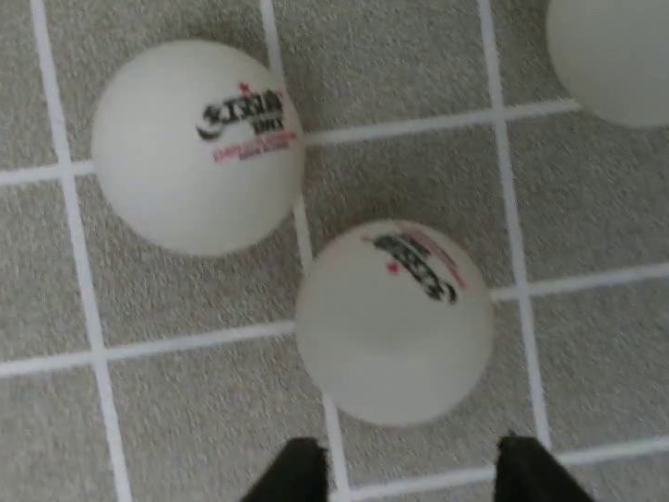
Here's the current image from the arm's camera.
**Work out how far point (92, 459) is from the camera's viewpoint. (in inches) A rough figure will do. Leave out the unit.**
7

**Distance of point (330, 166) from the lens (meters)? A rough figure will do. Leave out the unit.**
0.18

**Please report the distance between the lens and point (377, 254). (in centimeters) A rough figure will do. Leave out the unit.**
16

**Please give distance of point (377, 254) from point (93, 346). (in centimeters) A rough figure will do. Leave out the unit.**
7

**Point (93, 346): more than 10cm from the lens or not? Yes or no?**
yes

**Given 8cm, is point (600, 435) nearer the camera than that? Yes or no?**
no

